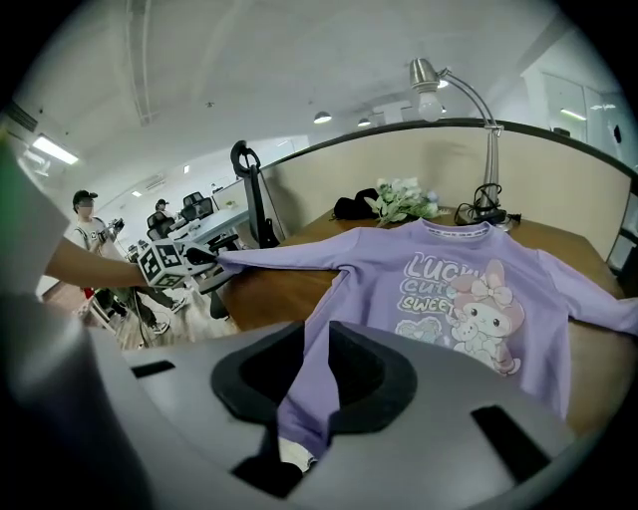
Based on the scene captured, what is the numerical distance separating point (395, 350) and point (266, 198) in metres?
1.190

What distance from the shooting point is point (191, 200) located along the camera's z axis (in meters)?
1.857

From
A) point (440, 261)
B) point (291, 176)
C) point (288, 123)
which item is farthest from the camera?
point (288, 123)

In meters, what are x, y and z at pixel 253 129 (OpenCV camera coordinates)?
(-1.815, -3.376, 3.408)

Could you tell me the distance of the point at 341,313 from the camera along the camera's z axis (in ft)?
0.654

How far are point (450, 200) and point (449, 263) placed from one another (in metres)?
0.312

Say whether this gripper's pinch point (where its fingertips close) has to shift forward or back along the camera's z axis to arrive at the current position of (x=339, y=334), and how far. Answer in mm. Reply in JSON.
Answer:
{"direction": "back", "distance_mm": 19}

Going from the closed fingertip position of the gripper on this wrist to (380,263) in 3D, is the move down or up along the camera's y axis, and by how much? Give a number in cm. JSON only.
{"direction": "up", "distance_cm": 2.7}

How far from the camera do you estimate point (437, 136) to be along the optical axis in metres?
0.312

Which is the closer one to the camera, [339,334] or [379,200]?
[339,334]

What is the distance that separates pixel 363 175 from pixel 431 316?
53.7 cm

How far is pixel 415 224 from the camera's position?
0.304 metres

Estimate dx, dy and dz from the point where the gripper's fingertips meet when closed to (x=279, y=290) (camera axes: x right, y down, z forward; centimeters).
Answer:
(-6.9, 3.0, 18.3)

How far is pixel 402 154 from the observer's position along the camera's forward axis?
0.411m

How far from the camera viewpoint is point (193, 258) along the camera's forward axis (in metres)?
0.333

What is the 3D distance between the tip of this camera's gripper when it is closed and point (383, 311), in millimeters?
130

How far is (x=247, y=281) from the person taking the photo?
34.1 centimetres

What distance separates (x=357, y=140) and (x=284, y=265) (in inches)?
20.14

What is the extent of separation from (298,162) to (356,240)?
60.6 centimetres

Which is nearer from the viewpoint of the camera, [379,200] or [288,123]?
[379,200]

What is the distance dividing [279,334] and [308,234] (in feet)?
1.349

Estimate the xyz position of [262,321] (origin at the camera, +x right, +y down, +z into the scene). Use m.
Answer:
(-0.094, 0.124, 0.233)

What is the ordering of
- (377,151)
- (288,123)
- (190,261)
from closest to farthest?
(190,261)
(377,151)
(288,123)

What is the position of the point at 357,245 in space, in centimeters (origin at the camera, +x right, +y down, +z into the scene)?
(8.2, -0.7, 30.3)

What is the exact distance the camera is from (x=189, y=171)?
3146 millimetres

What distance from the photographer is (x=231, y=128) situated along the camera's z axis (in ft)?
9.923

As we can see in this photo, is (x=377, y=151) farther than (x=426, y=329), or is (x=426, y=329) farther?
(x=377, y=151)
